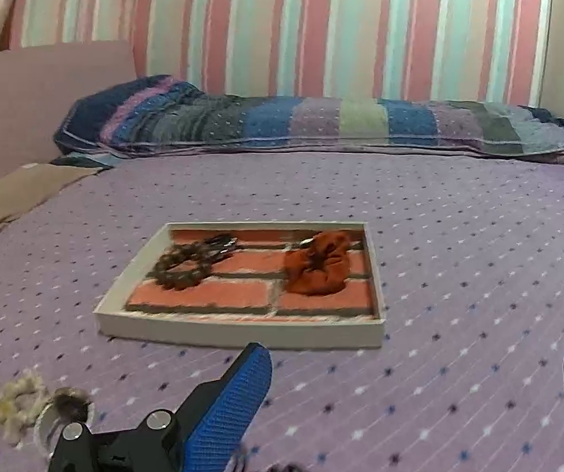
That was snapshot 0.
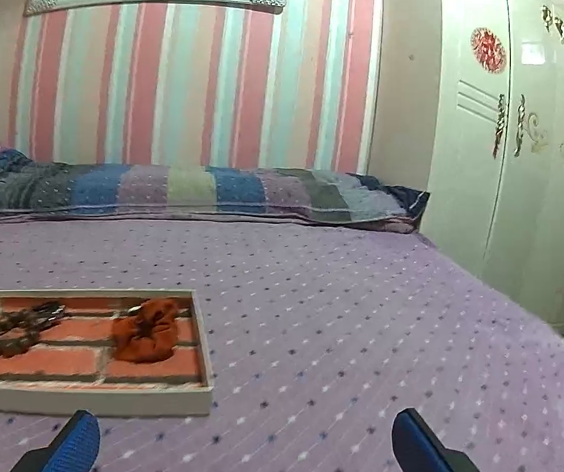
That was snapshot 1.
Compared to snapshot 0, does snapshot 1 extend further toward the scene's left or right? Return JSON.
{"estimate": "right"}
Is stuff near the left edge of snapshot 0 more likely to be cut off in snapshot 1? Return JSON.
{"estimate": "yes"}
